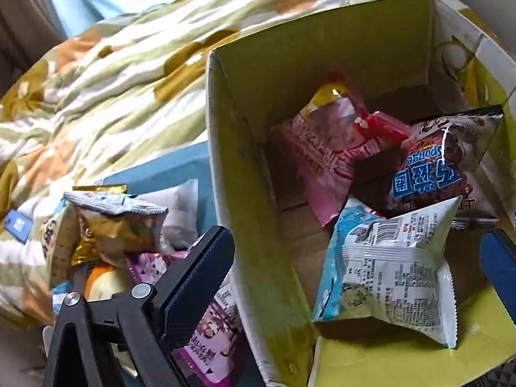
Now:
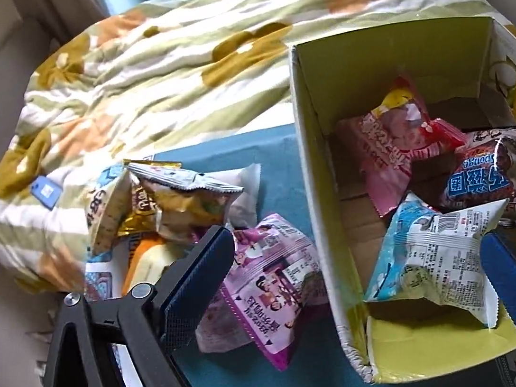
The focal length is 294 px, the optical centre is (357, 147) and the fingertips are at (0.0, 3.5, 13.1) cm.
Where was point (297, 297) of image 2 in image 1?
[230, 323]
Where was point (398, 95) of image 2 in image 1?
[328, 91]
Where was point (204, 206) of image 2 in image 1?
[133, 229]
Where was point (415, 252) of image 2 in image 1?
[351, 268]
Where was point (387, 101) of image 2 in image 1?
[316, 99]
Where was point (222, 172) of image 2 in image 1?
[161, 191]
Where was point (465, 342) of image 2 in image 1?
[420, 367]
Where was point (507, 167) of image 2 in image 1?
[458, 159]
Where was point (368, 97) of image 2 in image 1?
[302, 97]
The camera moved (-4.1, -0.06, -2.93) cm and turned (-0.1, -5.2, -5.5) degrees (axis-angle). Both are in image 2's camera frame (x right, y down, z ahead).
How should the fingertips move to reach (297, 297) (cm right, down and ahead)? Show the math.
Same point in image 1: (230, 323)
Lens distortion: too large to triangulate
Depth by eye ≈ 20.9 cm
Right of the camera ≈ -4.8 cm
Down from the camera ≈ 12.0 cm
Offset = (right, down, depth) - fingertips = (-4.8, 12.0, 20.9) - (0.0, 3.5, 13.1) = (-4.8, 8.5, 7.8) cm
Would closing now pinch that exact spot? no
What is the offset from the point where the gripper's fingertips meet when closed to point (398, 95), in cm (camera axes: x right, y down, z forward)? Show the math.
Same point in image 1: (328, 91)
Lens distortion: small
With the camera's turn undone = (328, 91) rotated by (0.1, 5.2, 5.5) degrees = (360, 89)
Shift in x = 360 - 398 = -38 px
Pixels from centre = 360 - 357 = 3 px
Depth = (focal length · move right - pixels from centre · move ahead) / shift = (294 · (-4.1) - 3 · (-2.93)) / (-38) = (-1205.4 - (-8.79)) / (-38) = -1196.61 / (-38) = 31.5 cm
Right of the camera = (x - centre x) · depth / focal length = (398 - 357) · 31.5 / 294 = 4.4 cm
Down from the camera = (y - centre y) · depth / focal length = (95 - 147) · 31.5 / 294 = -5.6 cm
Offset = (right, down, depth) - fingertips = (4.4, -5.6, 31.5) - (0.0, 3.5, 13.1) = (4.4, -9.1, 18.4) cm
Would closing now pinch that exact spot? no
